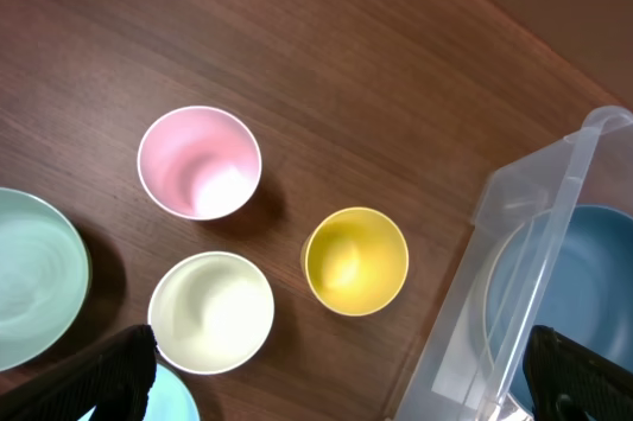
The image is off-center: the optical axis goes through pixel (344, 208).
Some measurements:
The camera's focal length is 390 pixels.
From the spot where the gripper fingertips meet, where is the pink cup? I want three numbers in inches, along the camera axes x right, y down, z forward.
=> [-4.8, -2.9, 9.2]
